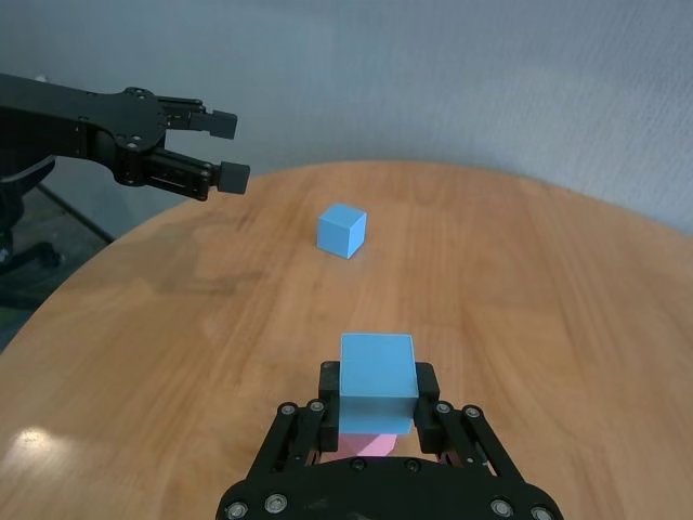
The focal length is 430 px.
Input: Estimate how far from the lens the surface at (141, 184) is. A rough figure will do.
Output: 259 millimetres
Input: When you look at this picture and think about how far things are from the camera, which would you say is nearer, the surface at (462, 489) or the surface at (584, 381)?
Output: The surface at (462, 489)
Input: Depth estimate for the surface at (182, 102), please. A rough figure will do.
Output: 316 millimetres
Input: The surface at (104, 180) — depth? A rough figure will do.
Output: 1231 millimetres
Input: In this picture, how far from the camera is the surface at (291, 338)? A rough figure will do.
Output: 282 millimetres
Input: Work out how far the surface at (304, 374) is from the camera's viewpoint. A rough figure will do.
Output: 260 millimetres
Input: How much is the distance from the surface at (584, 381) to the surface at (182, 102)? A rough figure will do.
Output: 338 millimetres
